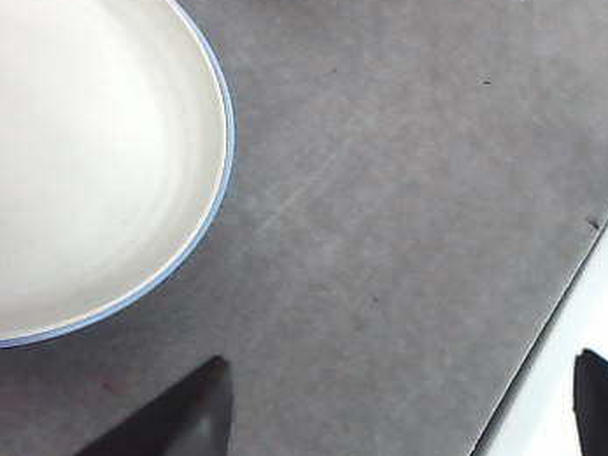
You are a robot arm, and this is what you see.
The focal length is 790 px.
Is the white plate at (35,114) less than 40 centimeters from the gripper's fingertips? -> yes
